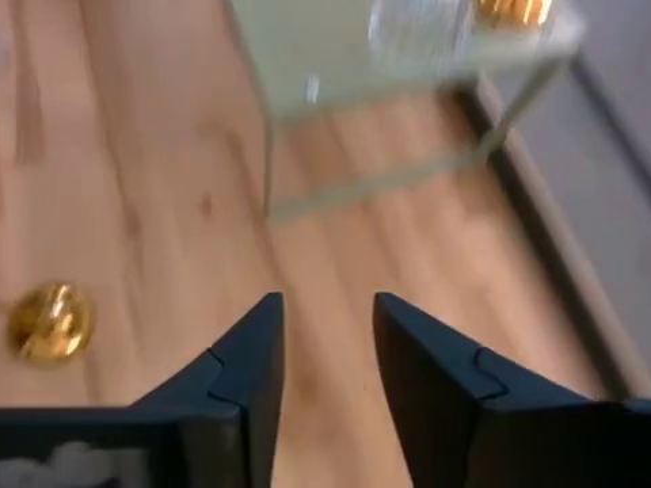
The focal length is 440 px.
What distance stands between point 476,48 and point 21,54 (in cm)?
42.8

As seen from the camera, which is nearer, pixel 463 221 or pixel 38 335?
pixel 38 335

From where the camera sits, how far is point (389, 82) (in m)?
0.278

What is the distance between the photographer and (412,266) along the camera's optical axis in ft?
1.327

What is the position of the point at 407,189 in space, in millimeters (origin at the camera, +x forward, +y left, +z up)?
(429, -78, 53)

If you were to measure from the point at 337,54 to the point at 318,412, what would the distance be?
265 mm

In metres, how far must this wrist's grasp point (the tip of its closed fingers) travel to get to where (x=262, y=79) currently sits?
0.201

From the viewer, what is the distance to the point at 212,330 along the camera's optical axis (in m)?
0.361

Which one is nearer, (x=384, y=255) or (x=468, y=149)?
(x=384, y=255)

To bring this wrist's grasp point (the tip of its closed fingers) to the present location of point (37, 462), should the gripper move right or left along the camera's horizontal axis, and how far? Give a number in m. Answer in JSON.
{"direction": "left", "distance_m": 0.026}

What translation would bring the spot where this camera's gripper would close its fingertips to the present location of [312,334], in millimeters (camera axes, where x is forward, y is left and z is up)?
(262, 15, -58)

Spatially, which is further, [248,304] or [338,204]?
[338,204]

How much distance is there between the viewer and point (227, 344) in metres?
0.076

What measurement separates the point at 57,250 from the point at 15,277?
0.128ft

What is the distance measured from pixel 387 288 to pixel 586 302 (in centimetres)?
17.8

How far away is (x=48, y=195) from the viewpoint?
0.377 metres

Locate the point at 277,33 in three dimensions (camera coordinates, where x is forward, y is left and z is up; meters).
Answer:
(0.280, 0.031, 0.135)

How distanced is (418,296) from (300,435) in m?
0.154

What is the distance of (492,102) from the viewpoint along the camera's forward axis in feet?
1.484

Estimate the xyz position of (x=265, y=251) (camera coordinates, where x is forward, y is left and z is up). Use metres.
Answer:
(0.389, 0.054, -0.007)

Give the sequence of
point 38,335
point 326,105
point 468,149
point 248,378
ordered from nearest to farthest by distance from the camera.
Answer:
point 248,378, point 326,105, point 38,335, point 468,149

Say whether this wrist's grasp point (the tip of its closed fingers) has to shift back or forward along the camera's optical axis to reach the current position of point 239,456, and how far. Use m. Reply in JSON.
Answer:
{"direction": "back", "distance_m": 0.058}

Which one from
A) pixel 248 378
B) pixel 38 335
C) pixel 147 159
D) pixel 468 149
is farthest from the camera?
pixel 468 149

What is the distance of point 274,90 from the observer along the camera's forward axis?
10.46 inches

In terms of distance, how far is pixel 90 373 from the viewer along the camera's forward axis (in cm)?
33.6

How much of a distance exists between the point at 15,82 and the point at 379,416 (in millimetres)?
459

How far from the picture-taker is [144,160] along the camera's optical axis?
1.315 ft
